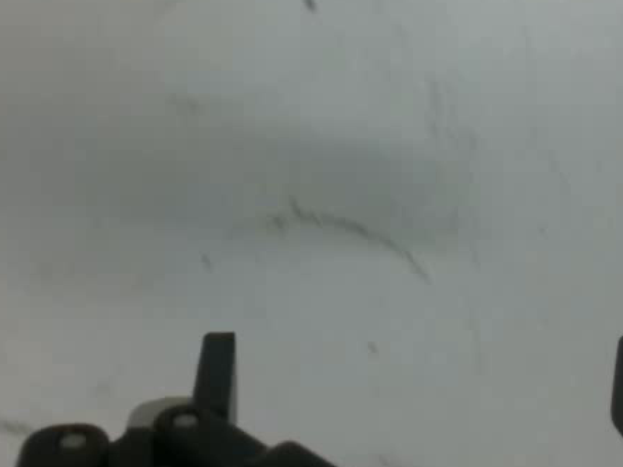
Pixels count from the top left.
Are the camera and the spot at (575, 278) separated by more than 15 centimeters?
yes
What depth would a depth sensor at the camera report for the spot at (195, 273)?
about 28.0 centimeters
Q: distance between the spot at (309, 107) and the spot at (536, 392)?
about 12.0 centimeters
